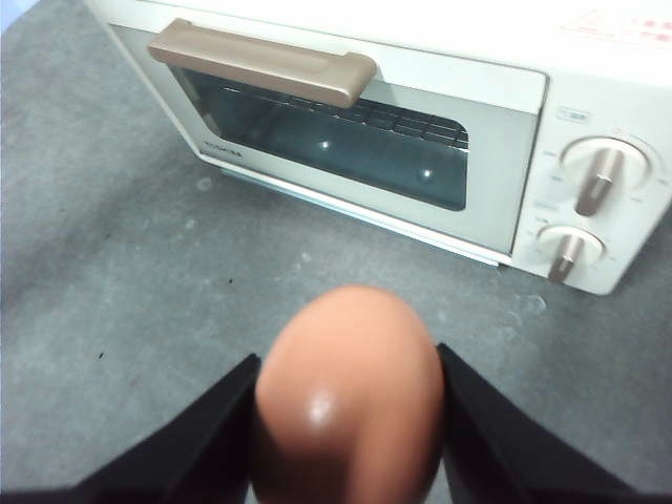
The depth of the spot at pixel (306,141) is 44.1cm.
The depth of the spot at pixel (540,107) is 21.0cm.
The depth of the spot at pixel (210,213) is 45.1cm.
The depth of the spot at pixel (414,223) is 36.3cm.
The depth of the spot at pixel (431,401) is 9.2cm.
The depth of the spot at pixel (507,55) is 19.7cm.
